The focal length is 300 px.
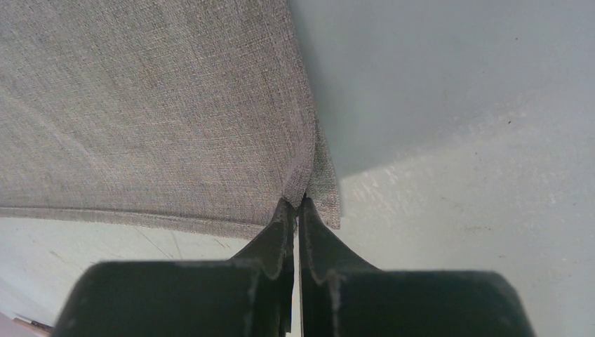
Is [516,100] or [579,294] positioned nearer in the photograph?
[516,100]

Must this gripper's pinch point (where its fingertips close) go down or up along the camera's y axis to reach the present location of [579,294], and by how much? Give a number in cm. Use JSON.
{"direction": "down", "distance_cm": 4.4}

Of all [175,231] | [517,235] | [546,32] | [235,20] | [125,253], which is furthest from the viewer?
[125,253]

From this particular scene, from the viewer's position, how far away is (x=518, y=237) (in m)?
0.137

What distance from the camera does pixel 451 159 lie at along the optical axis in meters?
0.124

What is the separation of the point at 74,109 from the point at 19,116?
55 mm

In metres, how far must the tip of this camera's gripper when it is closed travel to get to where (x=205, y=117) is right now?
0.062

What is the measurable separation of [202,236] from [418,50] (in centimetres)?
18.1

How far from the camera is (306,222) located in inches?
4.26

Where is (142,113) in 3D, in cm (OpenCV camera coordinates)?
(-8.4, -3.0, 16.1)

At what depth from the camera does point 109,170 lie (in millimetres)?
205

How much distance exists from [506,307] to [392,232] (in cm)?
13.2

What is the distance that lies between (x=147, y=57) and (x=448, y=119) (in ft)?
0.437

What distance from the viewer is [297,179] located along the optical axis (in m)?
0.150

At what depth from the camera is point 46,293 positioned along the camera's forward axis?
1.422ft

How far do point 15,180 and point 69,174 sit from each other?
71 mm

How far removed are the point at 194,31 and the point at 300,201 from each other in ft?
0.277

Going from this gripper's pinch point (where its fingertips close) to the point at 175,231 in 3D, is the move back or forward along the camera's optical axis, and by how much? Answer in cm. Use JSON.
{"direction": "forward", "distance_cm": 7.3}

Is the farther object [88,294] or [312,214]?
[312,214]

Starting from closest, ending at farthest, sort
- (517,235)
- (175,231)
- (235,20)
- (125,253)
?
(235,20)
(517,235)
(175,231)
(125,253)

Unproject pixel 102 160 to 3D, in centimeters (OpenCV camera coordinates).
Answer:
(-13.2, -0.5, 20.0)

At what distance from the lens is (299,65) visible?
0.385ft

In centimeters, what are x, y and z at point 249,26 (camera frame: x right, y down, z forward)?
(-1.9, -5.4, 11.5)

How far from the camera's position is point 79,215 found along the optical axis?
0.821ft

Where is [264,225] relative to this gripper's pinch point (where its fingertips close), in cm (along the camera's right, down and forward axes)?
(-2.0, 1.8, 3.6)

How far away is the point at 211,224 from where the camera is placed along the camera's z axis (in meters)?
0.199

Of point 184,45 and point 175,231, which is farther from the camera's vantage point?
point 175,231
